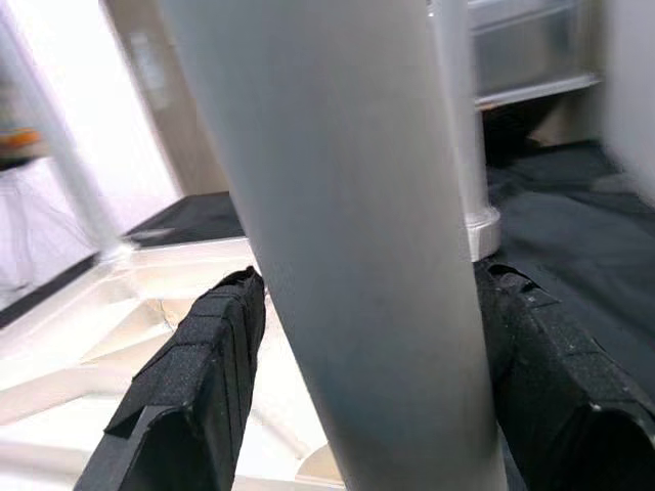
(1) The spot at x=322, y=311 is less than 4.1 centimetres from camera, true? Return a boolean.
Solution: false
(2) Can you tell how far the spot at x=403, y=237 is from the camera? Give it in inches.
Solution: approximately 2.4 inches
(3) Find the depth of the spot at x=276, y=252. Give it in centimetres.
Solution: approximately 6.5 centimetres
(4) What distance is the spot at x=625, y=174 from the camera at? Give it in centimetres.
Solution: approximately 44.2 centimetres
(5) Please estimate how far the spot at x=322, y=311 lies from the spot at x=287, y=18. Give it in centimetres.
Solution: approximately 4.1 centimetres
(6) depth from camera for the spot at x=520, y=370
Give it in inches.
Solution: approximately 2.8 inches
